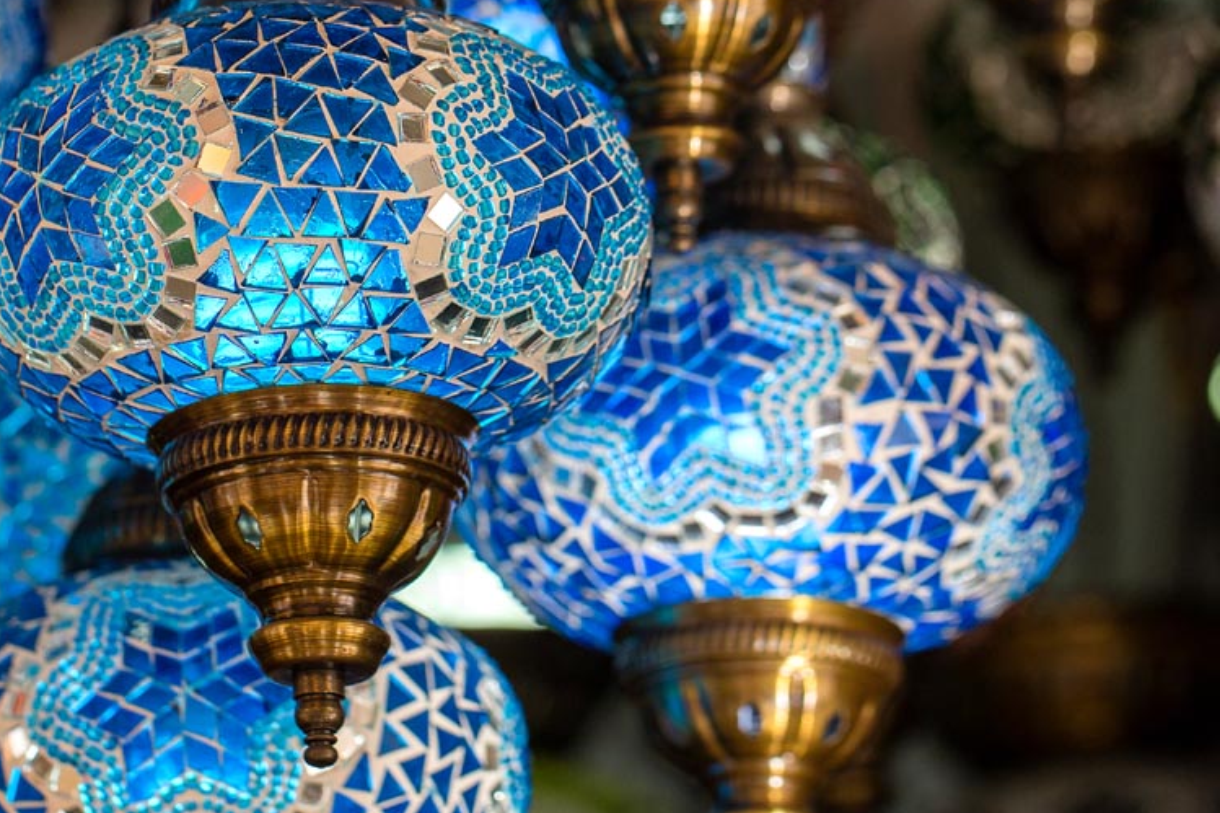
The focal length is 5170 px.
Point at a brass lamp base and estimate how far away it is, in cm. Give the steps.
Pixel: (318, 522)
Edges: (310, 385), (324, 763)
Apparent size = sqrt((324 - 310)^2 + (763 - 385)^2) = 378 px
Actual size ≈ 9.1 cm
Distance from the camera = focal length * actual size / apparent size = 5170 * 9.1 / 378 = 124.5 cm
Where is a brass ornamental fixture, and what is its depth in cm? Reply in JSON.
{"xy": [681, 25], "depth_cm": 139.6}
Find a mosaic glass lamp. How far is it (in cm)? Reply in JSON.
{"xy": [302, 246], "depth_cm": 119.9}
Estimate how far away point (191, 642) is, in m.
1.41
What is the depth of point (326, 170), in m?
1.20
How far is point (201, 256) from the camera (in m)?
1.21
